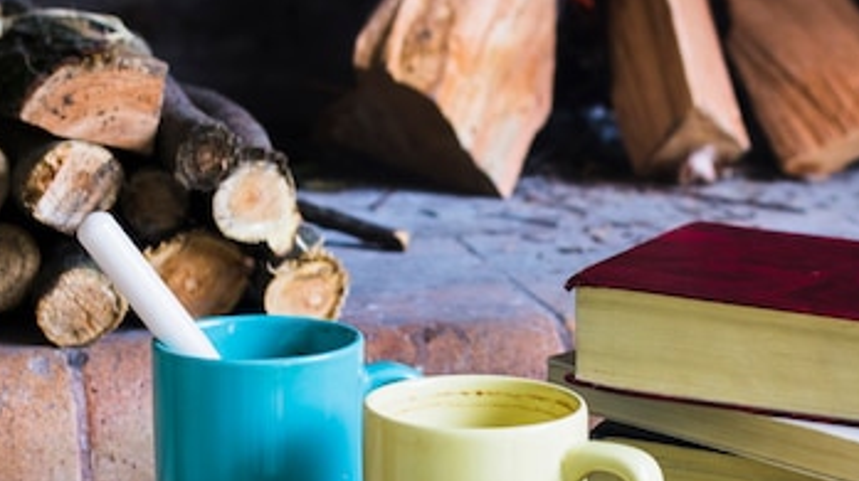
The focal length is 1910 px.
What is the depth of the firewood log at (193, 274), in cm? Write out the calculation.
Endpoints: (172, 236), (233, 312)
True size ≈ 7.0 cm
Size in pixels = sqrt((233 - 172)^2 + (312 - 236)^2) = 97 px
Distance = focal length * true size / size in pixels = 1910 * 7.0 / 97 = 137.8 cm
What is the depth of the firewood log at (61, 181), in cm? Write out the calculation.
Endpoints: (12, 183), (122, 183)
True size ≈ 7.7 cm
Size in pixels = 122 - 12 = 110 px
Distance = focal length * true size / size in pixels = 1910 * 7.7 / 110 = 133.7 cm
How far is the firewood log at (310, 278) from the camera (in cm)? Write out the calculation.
Endpoints: (305, 225), (305, 317)
True size ≈ 6.6 cm
Size in pixels = 317 - 225 = 92 px
Distance = focal length * true size / size in pixels = 1910 * 6.6 / 92 = 137.0 cm
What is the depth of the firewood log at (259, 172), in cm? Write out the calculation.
Endpoints: (183, 86), (286, 255)
True size ≈ 14.0 cm
Size in pixels = sqrt((286 - 183)^2 + (255 - 86)^2) = 198 px
Distance = focal length * true size / size in pixels = 1910 * 14.0 / 198 = 135.1 cm
